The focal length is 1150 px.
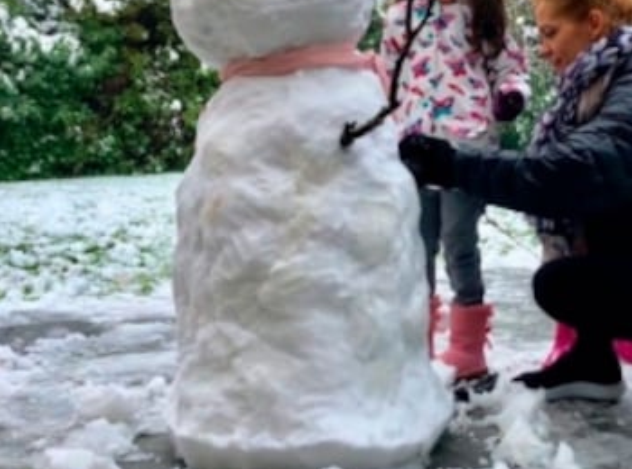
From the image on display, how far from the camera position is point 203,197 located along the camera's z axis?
2.55 m

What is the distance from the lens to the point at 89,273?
6102 mm

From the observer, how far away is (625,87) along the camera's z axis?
2.76 m

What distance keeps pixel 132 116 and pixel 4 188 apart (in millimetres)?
2320

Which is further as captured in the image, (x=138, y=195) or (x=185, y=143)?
(x=185, y=143)

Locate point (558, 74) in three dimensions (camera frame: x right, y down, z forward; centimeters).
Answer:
(69, -46, 322)

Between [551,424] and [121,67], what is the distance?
428 inches

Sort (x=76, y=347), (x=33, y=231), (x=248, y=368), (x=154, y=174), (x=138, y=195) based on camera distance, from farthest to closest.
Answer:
(x=154, y=174)
(x=138, y=195)
(x=33, y=231)
(x=76, y=347)
(x=248, y=368)

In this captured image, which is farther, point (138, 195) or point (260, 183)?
point (138, 195)

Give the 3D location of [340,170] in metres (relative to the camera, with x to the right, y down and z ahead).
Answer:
(0.05, -0.14, 2.50)

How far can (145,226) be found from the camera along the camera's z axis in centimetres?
785

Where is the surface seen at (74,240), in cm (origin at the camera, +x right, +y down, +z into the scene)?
(-147, 3, 719)

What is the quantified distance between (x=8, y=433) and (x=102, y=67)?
10296 mm

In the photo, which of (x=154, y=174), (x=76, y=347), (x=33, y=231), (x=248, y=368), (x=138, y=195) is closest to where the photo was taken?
(x=248, y=368)

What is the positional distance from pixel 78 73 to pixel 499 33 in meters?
9.92

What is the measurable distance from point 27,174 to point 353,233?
435 inches

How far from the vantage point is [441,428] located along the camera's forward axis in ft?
8.79

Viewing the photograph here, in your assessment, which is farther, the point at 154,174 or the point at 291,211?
the point at 154,174

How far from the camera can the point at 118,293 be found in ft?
18.3

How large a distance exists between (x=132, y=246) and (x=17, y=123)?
642 centimetres

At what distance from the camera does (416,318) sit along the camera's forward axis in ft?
8.52

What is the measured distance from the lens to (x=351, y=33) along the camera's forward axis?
2652 mm

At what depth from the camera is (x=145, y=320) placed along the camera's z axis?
190 inches
